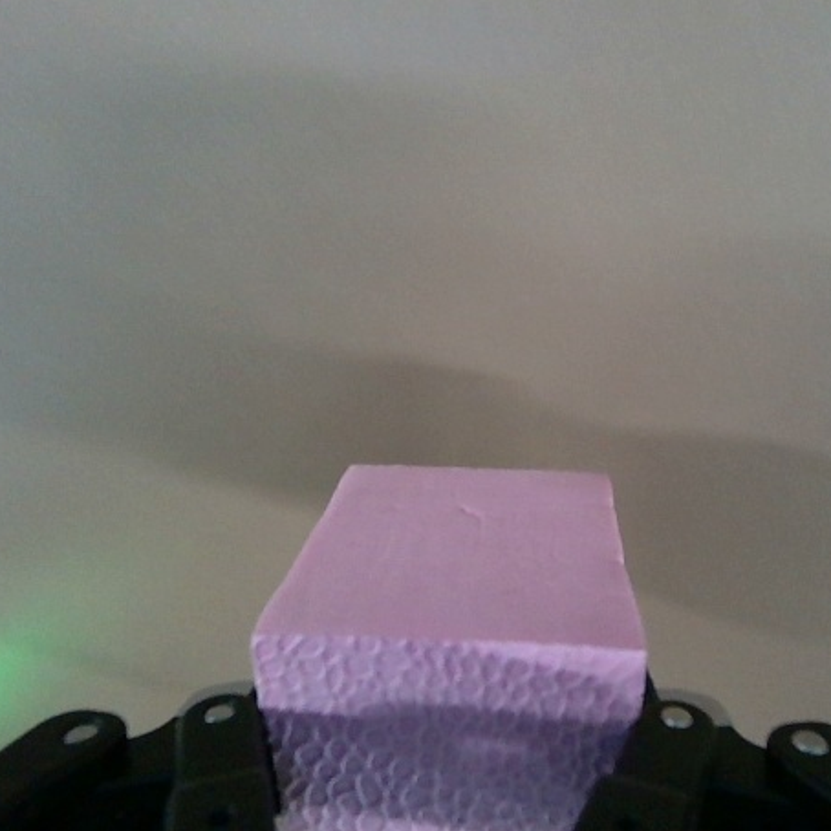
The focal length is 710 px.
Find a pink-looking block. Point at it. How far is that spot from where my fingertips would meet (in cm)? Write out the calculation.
Where the fingertips would meet: at (468, 669), depth ≈ 16.4 cm
Pink-looking block: at (447, 645), depth ≈ 10.1 cm
Forward = object depth − fingertip depth = 10.1 − 16.4 = -6.3 cm
Right of the fingertips ≈ 0.1 cm
Down from the fingertips ≈ -2.7 cm
Straight-line distance = √(forward² + right² + down²) = √((-6.3)² + 0.1² + (-2.7)²) = 6.9 cm
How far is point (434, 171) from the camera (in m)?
0.217
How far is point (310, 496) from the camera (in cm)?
27.9
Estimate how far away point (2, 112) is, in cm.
23.3
